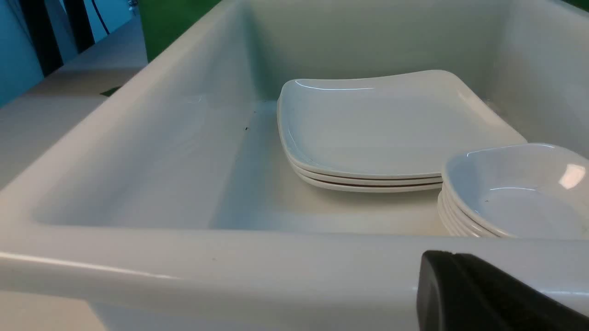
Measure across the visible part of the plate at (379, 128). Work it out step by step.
Real span ≈ 23.6 cm
Opposite edges: (280, 133), (501, 119)
Apparent span = √((501 - 280)² + (133 - 119)²) = 221 px
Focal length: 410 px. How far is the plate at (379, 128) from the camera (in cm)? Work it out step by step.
Distance = focal length · real span / apparent span = 410 · 23.6 / 221 = 43.8 cm
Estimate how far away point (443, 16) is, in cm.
54.1
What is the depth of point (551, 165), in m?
0.331
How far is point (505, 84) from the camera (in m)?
0.536
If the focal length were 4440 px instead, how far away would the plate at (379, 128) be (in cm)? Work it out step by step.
Distance = focal length · real span / apparent span = 4440 · 23.6 / 221 = 474.1 cm
